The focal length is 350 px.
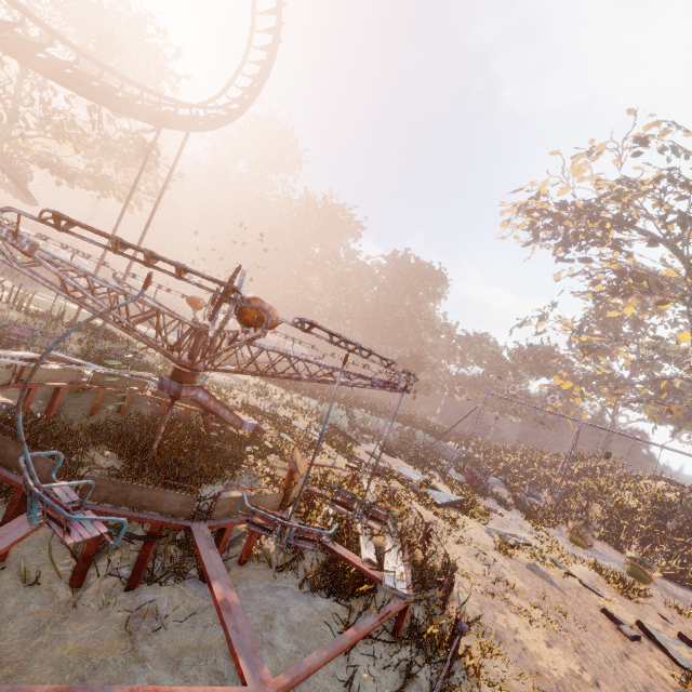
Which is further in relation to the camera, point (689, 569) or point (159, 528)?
point (689, 569)

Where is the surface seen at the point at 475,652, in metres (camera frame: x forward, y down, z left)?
(5.87, 5.20, -2.19)

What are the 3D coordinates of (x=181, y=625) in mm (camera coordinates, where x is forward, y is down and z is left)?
(4699, 3796, 2239)

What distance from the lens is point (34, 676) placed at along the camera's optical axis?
3.50 meters

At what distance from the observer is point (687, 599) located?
15.7 m

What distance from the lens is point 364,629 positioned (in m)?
4.43

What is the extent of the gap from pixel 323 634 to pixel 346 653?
1.35ft

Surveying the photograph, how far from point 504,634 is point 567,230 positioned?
30.1m

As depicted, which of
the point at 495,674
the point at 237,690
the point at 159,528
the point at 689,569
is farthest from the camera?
the point at 689,569

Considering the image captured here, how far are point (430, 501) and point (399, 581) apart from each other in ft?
30.5

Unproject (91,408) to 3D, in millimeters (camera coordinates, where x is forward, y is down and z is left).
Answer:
(10164, 1826, 7480)

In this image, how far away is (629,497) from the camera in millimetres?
22984

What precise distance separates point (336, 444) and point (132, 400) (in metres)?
8.65

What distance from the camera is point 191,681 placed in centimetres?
388

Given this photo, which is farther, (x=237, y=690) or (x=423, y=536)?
(x=423, y=536)

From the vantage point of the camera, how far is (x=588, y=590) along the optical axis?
1169 cm

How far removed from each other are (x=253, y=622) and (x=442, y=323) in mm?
59469

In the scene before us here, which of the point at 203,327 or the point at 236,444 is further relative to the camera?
the point at 236,444

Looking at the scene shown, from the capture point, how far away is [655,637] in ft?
31.8

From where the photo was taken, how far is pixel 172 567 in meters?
5.14

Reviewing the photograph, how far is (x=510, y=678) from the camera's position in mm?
5562

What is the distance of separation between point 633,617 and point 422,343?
51249 mm

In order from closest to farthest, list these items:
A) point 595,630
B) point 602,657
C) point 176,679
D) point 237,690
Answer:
point 237,690
point 176,679
point 602,657
point 595,630
